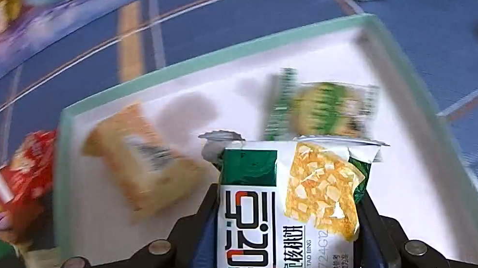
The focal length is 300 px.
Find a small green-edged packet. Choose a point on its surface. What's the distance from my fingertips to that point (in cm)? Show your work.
Where the fingertips would meet: pixel (286, 193), depth: about 12.9 cm
Small green-edged packet: pixel (323, 108), depth: about 20.6 cm
Ahead = object depth - fingertip depth = 20.6 - 12.9 = 7.7 cm
Right of the fingertips: about 2.6 cm
Down from the fingertips: about -3.9 cm
Distance = sqrt(ahead^2 + right^2 + down^2) = sqrt(7.7^2 + 2.6^2 + (-3.9)^2) = 9.0 cm
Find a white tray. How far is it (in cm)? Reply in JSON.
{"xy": [420, 185], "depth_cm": 19.5}
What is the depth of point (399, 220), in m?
0.185
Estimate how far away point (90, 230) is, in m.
0.193
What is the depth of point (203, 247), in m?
0.081
